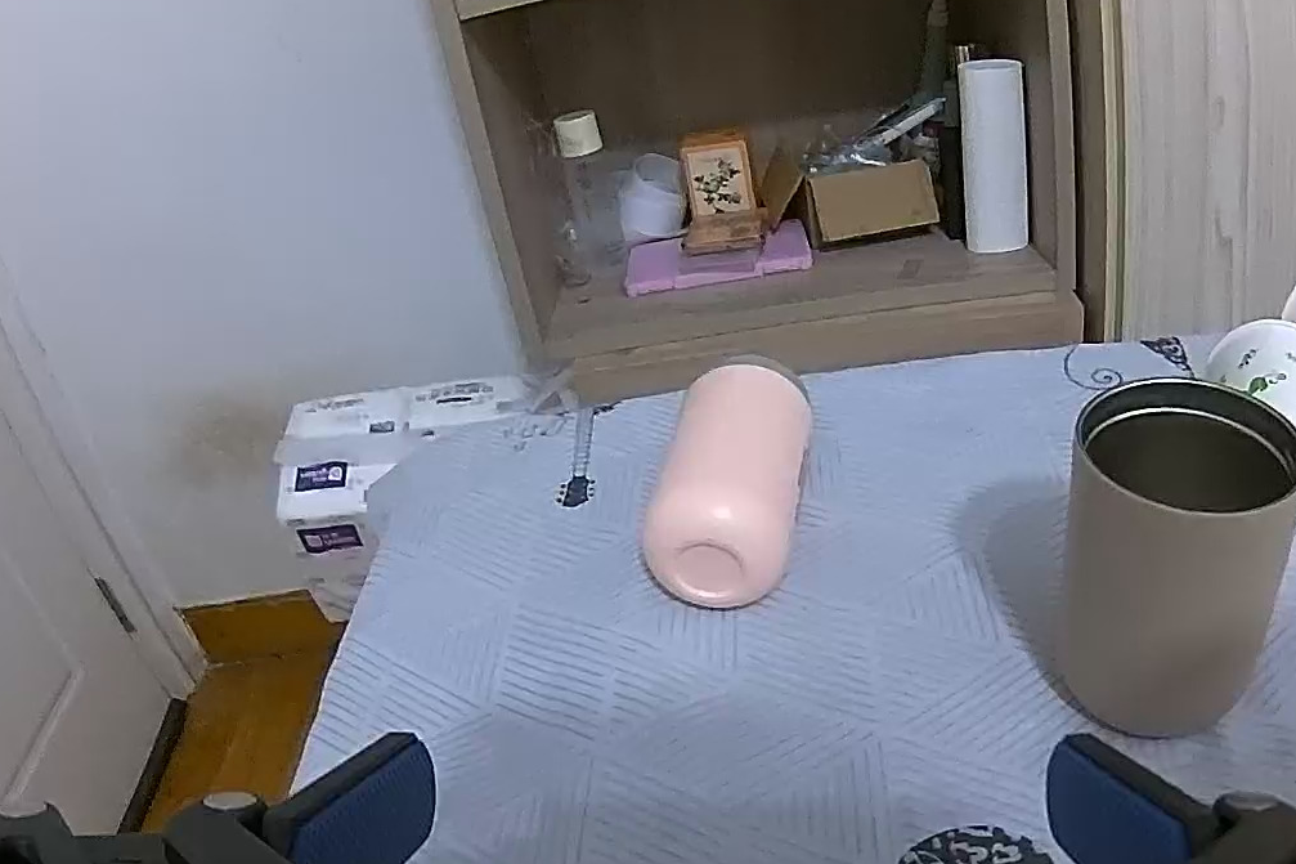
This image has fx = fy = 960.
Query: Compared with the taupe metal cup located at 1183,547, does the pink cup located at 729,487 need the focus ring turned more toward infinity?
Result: yes
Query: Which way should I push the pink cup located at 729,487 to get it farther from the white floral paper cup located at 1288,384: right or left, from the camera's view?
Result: left
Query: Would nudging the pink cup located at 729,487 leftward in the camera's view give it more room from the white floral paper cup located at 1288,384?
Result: yes
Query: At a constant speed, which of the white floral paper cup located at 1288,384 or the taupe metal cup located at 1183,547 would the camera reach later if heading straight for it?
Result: the white floral paper cup
